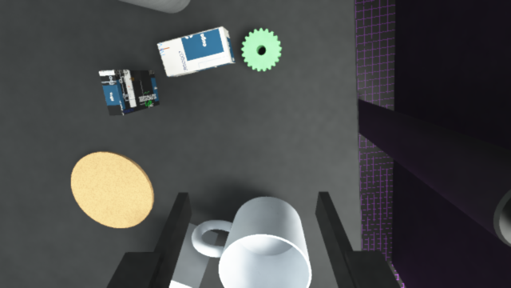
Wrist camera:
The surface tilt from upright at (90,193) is 90°.
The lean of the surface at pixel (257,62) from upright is 90°.
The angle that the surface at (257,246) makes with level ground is 0°.
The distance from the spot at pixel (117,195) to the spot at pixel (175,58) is 0.183 meters.
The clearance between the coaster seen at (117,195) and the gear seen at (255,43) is 0.170 meters.
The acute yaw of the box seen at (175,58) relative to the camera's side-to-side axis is 12°.
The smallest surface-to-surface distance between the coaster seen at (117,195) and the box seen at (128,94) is 0.069 meters.
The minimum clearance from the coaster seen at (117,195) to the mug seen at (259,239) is 0.069 meters.
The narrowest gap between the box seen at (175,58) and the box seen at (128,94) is 0.023 meters.
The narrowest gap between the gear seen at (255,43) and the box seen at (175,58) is 0.010 meters.
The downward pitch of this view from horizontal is 72°.
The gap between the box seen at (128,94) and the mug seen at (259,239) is 0.130 meters.
